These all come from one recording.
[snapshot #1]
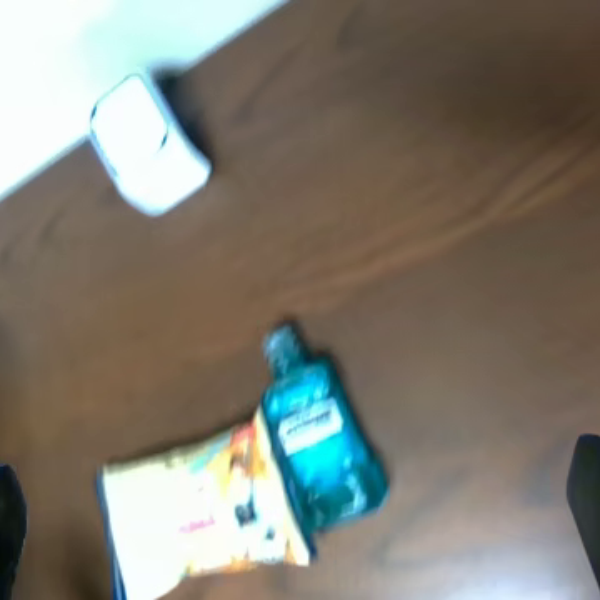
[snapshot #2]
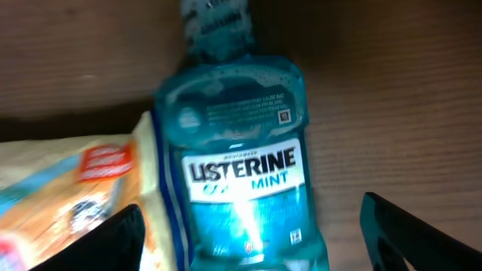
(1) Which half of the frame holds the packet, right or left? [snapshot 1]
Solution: Left.
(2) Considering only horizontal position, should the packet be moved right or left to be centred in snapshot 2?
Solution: Right.
